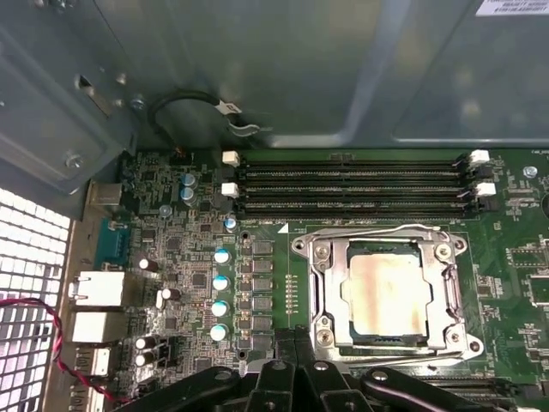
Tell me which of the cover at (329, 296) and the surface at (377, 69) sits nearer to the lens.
the surface at (377, 69)
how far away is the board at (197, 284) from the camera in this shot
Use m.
0.195 meters
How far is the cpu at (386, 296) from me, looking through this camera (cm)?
18.4 centimeters
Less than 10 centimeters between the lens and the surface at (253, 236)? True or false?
false
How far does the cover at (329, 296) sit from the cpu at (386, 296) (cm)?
3.0 centimeters
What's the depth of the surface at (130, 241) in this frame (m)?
0.203 meters
